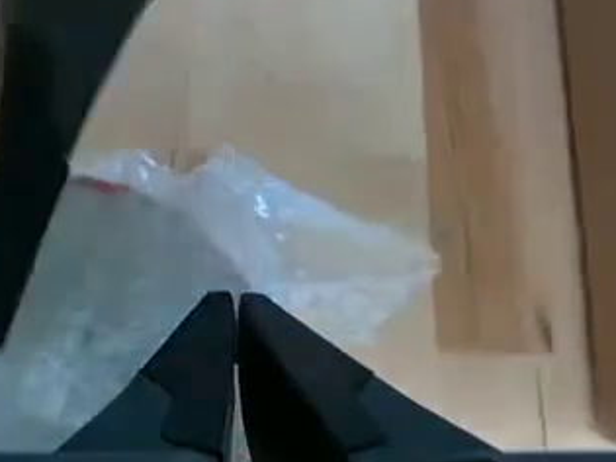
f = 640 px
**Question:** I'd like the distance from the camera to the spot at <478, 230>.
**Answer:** Approx. 23.7 cm.

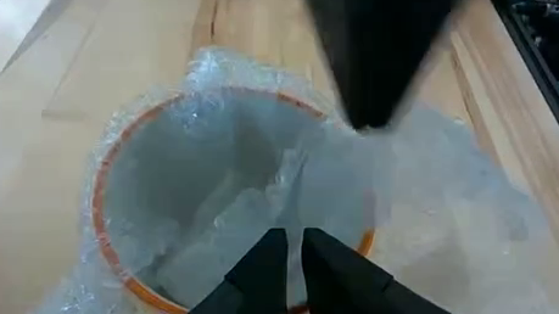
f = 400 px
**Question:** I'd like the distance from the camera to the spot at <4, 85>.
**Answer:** Approx. 27.5 cm.

